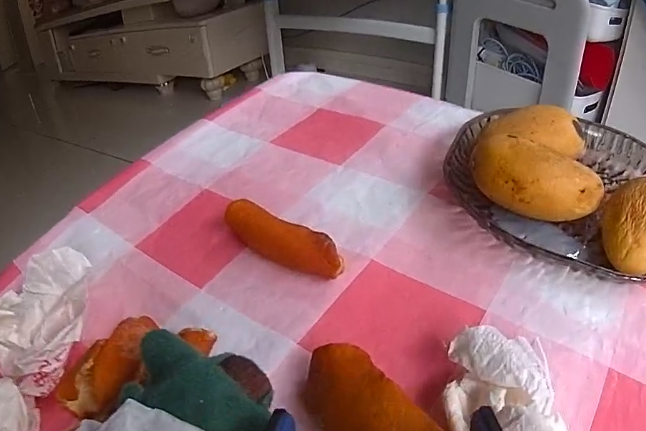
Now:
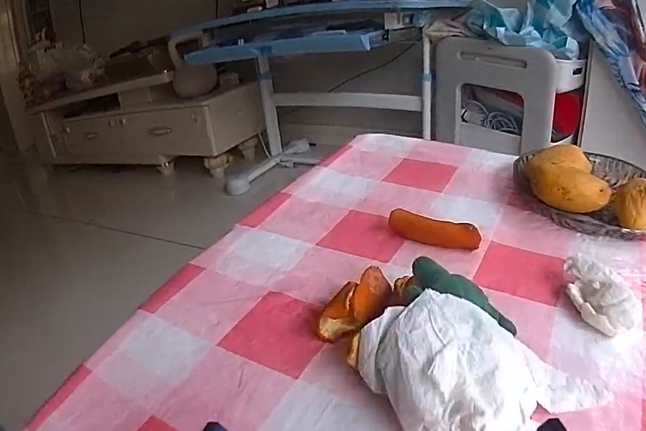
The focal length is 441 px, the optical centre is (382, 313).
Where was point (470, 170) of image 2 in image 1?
[401, 131]
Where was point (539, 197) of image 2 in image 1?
[479, 189]
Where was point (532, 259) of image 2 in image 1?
[425, 305]
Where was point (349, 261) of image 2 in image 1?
[154, 280]
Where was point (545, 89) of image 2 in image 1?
[574, 35]
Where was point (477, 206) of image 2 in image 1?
[382, 192]
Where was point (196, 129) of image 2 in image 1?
[193, 50]
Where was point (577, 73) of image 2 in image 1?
[614, 23]
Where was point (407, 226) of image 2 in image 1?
[246, 230]
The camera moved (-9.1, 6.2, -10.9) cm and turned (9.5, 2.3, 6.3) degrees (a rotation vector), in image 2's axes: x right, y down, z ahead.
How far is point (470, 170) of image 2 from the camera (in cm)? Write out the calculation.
In image 1: (401, 131)
Lens distortion: too large to triangulate
Depth: about 39.3 cm
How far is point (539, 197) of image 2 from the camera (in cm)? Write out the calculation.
In image 1: (479, 189)
Lens distortion: too large to triangulate
Depth: about 33.2 cm
